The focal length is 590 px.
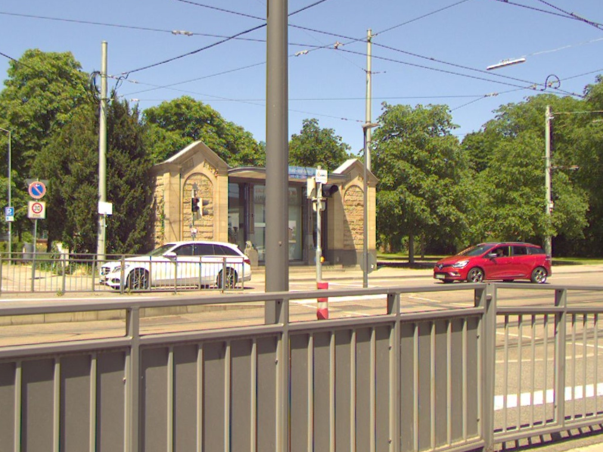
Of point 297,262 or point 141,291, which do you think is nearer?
point 141,291

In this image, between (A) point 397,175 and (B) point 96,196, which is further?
(A) point 397,175

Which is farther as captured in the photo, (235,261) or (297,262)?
(297,262)

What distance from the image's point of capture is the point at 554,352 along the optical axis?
815cm

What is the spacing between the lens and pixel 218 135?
44021 millimetres

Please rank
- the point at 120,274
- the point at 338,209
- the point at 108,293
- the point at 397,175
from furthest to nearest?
1. the point at 397,175
2. the point at 338,209
3. the point at 120,274
4. the point at 108,293

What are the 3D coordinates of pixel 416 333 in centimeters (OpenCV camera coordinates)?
(175, 160, 951)

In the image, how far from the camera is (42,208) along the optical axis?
2354cm

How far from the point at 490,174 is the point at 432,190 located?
11.9 m

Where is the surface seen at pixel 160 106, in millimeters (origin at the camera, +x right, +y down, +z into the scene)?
(-10758, -8729, 43705)

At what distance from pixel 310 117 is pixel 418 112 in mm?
9303

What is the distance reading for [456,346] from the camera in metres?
8.54

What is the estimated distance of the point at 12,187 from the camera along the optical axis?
111ft

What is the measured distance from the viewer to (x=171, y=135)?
137 ft

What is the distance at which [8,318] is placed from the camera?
942 cm

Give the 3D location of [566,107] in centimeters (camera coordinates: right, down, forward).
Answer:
(2266, -994, 5575)

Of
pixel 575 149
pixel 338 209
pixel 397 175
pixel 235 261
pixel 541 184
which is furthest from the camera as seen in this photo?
pixel 575 149

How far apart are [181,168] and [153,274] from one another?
845 cm

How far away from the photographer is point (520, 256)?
22.6m

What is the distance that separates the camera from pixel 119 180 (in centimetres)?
2284

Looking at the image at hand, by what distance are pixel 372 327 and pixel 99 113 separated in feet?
53.9

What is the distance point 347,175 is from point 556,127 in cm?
3158

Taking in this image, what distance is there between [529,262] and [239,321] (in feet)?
50.4
